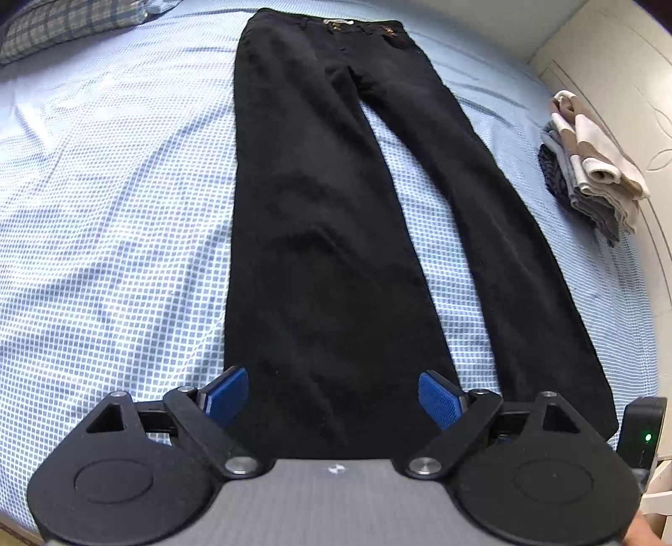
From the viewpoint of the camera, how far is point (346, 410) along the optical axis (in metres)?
0.255

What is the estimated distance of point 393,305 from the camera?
297mm

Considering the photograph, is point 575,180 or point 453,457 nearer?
point 453,457

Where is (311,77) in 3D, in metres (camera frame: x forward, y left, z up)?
(0.380, 0.035, 0.312)

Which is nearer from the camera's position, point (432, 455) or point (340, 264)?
point (432, 455)

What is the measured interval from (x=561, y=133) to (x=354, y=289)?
57.0 centimetres

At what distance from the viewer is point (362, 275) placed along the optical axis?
0.973ft

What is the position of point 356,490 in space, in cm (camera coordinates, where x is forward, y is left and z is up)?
(5.3, -0.4, -3.9)

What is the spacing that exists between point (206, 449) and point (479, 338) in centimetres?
32.7

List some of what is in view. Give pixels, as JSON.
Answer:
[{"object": "plaid pillow", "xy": [63, 30]}, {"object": "cream panel", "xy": [621, 75]}, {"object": "bed", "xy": [105, 209]}]

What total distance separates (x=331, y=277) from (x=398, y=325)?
0.077 metres

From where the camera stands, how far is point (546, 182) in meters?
0.505

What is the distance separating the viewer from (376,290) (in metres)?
0.296

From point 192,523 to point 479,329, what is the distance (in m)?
0.346

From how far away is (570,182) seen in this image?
1.476ft

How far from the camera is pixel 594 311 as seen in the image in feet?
1.366

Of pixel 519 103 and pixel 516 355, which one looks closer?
pixel 516 355

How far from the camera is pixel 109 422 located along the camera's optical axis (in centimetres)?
7.3
